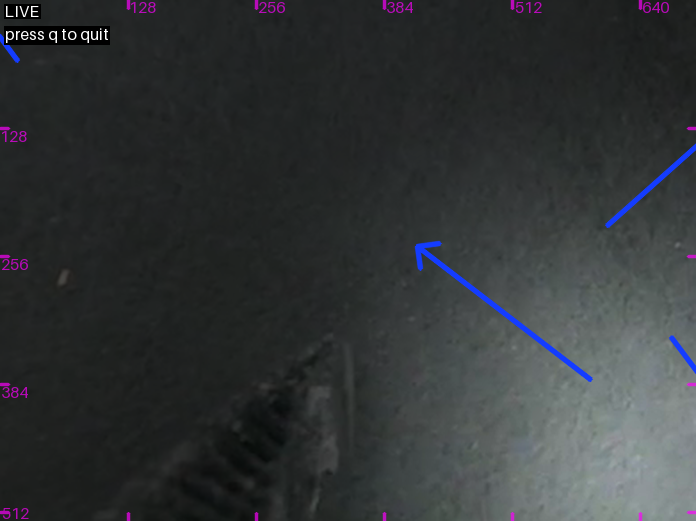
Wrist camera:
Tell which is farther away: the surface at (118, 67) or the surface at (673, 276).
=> The surface at (673, 276).
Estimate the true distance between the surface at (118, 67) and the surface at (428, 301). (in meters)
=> Around 0.060 m.
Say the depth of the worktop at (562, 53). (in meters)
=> Around 0.130 m.
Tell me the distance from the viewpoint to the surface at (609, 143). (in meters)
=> Around 0.137 m.
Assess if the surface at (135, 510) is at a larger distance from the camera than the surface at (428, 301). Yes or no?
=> No.
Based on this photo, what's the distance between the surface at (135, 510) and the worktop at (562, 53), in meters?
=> Around 0.093 m.
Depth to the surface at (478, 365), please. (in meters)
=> Around 0.143 m.
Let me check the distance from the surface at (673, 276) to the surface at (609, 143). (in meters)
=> Around 0.031 m.
